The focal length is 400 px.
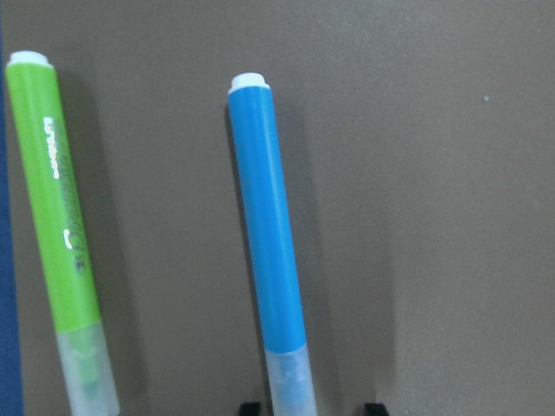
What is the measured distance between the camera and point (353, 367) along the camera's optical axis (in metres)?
0.152

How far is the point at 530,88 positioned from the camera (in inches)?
6.02

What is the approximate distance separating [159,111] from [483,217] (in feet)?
0.424

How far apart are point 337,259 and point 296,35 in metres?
0.086

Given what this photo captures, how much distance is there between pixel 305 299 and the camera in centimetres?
15.1

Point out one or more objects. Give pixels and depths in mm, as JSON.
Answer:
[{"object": "blue pen", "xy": [265, 242], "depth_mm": 136}]

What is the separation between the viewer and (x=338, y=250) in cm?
15.2

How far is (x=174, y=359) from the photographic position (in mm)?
149

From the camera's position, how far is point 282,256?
136 mm

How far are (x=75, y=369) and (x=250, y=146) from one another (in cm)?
9.5

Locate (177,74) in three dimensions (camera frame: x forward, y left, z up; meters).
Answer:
(0.149, 0.037, 0.049)

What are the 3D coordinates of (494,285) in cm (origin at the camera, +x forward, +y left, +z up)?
(15.3, -8.3, -3.0)

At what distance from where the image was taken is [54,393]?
0.148 metres

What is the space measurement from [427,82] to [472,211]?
52 millimetres

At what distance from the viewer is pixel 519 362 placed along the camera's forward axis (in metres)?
0.154
